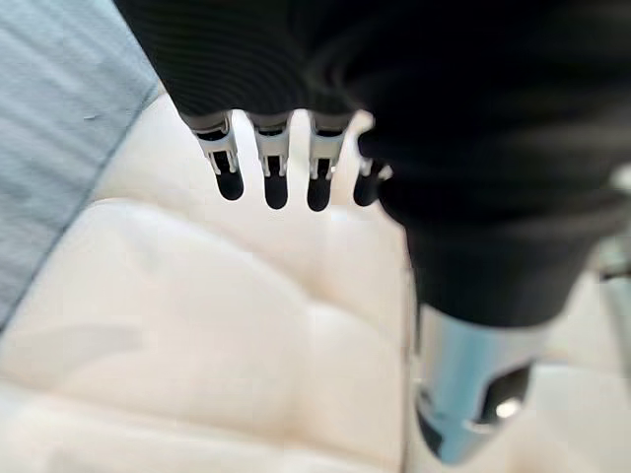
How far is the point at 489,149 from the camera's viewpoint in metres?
0.052

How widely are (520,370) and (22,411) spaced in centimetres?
28.8

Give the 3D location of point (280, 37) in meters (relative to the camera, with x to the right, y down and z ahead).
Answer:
(-0.008, -0.043, 0.061)

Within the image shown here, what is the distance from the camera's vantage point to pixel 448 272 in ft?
0.210

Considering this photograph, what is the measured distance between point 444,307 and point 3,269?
65.5 centimetres

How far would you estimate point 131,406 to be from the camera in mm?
225

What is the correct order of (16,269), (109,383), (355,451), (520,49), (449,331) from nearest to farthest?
(520,49), (449,331), (109,383), (355,451), (16,269)

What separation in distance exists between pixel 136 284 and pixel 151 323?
35 millimetres

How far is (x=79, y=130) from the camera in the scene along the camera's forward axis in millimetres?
582

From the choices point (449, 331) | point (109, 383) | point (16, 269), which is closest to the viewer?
point (449, 331)

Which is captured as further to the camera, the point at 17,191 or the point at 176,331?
the point at 17,191

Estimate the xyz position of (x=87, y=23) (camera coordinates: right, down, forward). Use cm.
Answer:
(-48.8, -48.2, 63.1)

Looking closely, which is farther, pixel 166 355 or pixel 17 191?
pixel 17 191

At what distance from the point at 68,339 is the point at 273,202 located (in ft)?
0.609

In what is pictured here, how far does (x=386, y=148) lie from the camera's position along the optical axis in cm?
6.5

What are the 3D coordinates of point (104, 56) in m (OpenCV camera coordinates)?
(-0.455, -0.415, 0.640)

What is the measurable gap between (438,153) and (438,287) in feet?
0.093

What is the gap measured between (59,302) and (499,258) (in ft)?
0.978

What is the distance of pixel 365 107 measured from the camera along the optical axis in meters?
0.068

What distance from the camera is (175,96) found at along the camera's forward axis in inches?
3.44

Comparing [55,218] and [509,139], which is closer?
[509,139]

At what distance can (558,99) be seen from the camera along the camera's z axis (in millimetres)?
46

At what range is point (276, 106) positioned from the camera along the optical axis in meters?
0.086
